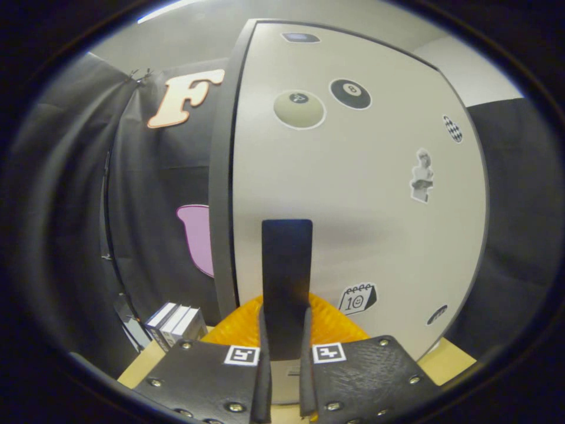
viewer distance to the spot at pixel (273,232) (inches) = 5
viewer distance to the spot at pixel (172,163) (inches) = 21
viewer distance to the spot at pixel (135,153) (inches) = 20
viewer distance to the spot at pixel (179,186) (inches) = 21
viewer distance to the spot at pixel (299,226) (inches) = 5
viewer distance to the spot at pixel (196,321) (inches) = 16
